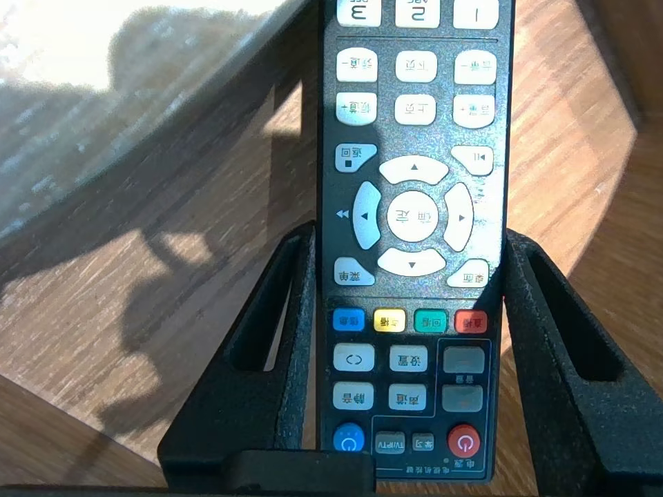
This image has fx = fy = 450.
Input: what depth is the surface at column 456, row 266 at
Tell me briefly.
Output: Looks like 10.4 centimetres.
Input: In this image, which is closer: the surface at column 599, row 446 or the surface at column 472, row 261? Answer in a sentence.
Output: Pretty sure it's the surface at column 599, row 446.
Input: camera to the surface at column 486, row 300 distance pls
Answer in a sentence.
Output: It's 10.5 centimetres away.
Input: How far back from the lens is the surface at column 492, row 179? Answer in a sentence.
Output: I'd estimate 10.2 centimetres.
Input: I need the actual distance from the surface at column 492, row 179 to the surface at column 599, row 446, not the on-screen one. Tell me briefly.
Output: About 6.2 centimetres.
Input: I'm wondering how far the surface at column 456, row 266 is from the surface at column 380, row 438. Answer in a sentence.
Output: I get 4.6 centimetres.
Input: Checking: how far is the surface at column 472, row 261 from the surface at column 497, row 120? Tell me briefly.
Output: Around 3.3 centimetres, point to point.
